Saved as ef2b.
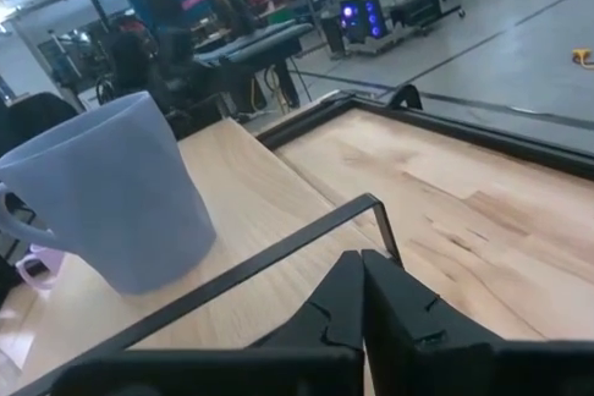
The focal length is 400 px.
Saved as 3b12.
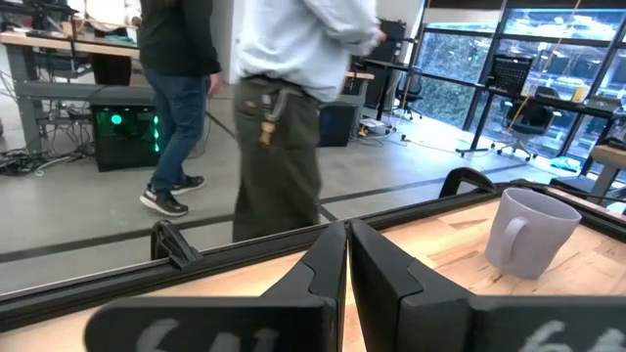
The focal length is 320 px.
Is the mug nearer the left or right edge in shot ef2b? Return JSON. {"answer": "left"}
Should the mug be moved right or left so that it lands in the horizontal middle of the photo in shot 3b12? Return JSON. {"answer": "left"}
